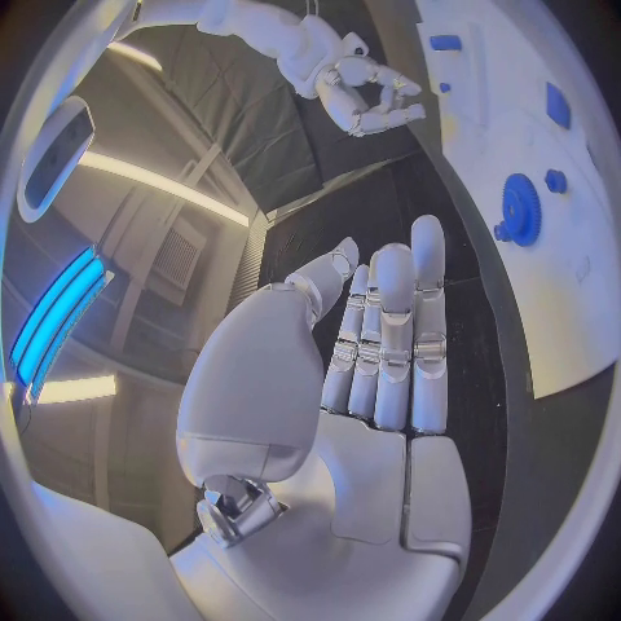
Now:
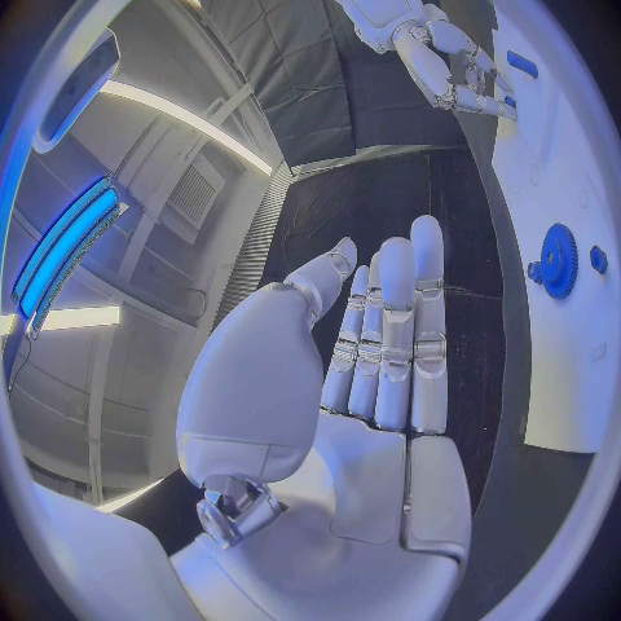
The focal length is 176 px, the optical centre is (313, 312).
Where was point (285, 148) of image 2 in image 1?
[258, 197]
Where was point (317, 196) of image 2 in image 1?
[294, 235]
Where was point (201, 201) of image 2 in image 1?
[184, 262]
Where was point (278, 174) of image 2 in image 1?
[255, 222]
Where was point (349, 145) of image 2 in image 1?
[316, 181]
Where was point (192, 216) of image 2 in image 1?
[177, 278]
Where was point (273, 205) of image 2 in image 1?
[254, 253]
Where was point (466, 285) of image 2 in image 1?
[448, 276]
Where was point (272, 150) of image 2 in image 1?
[246, 202]
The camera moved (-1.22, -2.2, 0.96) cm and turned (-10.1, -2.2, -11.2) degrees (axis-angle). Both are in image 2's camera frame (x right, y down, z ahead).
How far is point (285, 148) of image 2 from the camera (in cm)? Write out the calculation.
Match in image 1: (258, 197)
Lens distortion: too large to triangulate
Depth ~ 108.7 cm
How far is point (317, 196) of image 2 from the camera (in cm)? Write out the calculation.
Match in image 1: (294, 235)
Lens distortion: too large to triangulate
Depth ~ 108.1 cm
